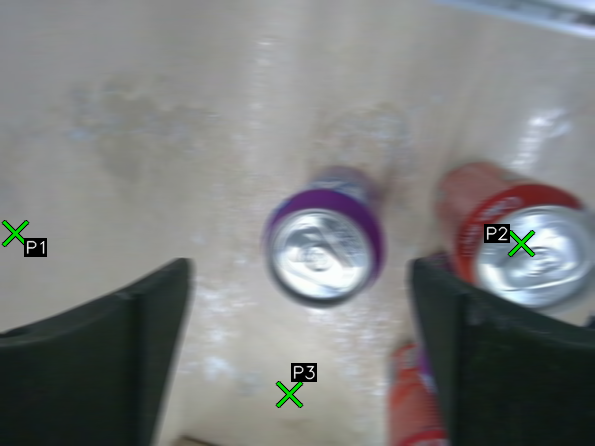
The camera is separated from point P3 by 0.353 m.
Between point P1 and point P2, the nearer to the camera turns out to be point P2.
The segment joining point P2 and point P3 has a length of 0.270 m.
